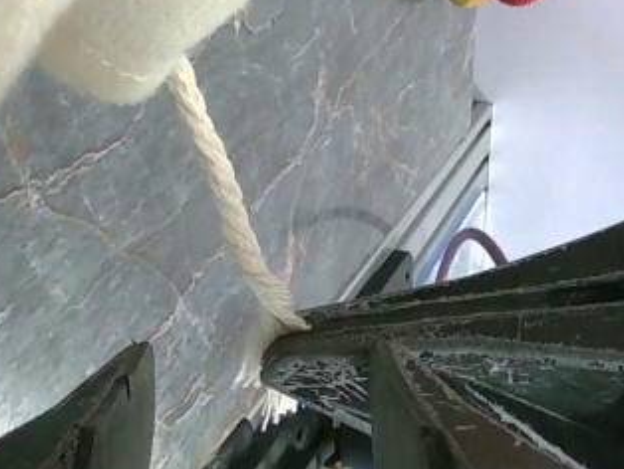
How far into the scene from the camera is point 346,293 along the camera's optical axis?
1.309ft

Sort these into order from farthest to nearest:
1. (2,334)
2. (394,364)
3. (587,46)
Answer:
(587,46) > (2,334) > (394,364)

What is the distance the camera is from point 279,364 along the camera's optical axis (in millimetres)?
157

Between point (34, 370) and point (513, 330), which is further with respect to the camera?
point (34, 370)

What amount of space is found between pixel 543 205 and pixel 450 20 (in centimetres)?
21.9

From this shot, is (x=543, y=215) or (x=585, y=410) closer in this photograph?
(x=585, y=410)

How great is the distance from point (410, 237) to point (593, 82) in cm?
20.2

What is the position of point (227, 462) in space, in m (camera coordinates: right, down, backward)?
(-0.034, 0.091, -0.305)

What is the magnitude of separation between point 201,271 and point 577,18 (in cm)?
39.9

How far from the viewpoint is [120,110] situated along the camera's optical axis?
21.2 centimetres

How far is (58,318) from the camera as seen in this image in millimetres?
203

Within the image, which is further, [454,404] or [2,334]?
[2,334]

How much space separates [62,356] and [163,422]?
0.208 feet

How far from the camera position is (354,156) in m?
0.38

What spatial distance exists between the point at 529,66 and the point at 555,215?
0.419 ft

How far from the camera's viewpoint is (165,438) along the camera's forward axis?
10.30 inches

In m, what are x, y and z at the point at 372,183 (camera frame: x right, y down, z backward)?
(0.031, -0.026, -0.405)

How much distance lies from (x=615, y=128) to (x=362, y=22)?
300 mm

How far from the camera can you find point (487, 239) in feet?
2.04

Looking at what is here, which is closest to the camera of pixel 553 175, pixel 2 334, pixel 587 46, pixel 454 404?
pixel 454 404

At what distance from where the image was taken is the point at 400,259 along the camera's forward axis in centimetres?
45.0

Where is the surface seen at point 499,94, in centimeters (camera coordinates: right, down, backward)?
(14.3, -10.7, -60.9)

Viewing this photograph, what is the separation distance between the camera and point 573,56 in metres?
0.57
